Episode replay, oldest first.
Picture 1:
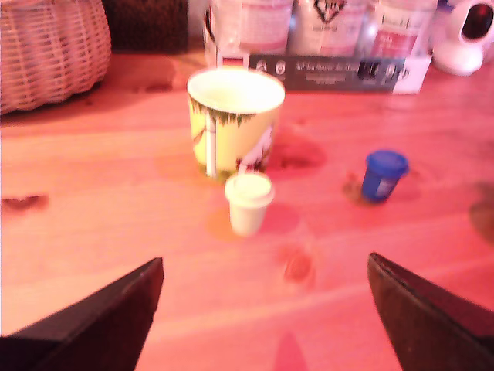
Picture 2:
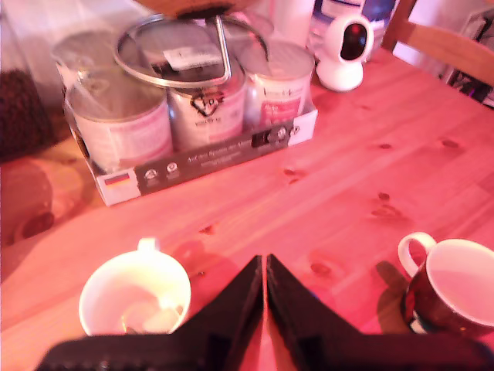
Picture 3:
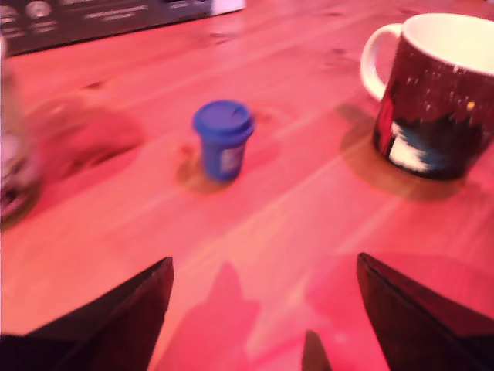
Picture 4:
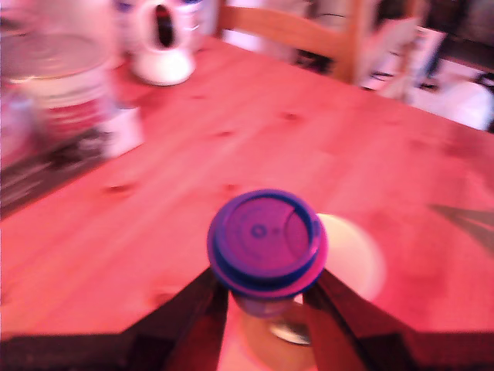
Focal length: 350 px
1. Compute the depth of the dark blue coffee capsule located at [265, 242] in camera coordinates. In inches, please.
3.7
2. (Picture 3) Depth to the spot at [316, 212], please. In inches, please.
8.1
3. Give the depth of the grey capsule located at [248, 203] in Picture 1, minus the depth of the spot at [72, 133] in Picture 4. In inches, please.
-4.7
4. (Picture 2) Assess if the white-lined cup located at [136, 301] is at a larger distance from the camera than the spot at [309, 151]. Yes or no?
no
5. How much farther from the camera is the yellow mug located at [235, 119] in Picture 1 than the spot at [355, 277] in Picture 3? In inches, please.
3.7
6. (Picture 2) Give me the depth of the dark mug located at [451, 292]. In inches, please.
13.4
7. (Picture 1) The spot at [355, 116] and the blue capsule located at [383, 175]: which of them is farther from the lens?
spot at [355, 116]
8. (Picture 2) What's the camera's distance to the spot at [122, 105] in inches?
14.2
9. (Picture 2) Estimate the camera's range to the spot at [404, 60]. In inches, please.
28.1
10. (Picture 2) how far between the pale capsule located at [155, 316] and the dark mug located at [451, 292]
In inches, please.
11.3
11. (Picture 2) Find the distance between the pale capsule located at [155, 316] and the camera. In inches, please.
13.1
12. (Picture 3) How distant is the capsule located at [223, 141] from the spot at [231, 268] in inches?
2.6
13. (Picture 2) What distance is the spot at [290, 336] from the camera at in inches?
3.1
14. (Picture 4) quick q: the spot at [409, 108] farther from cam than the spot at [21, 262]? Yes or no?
yes
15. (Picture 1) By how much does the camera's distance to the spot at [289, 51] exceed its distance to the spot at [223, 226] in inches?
7.8
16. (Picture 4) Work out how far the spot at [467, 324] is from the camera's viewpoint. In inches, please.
12.2
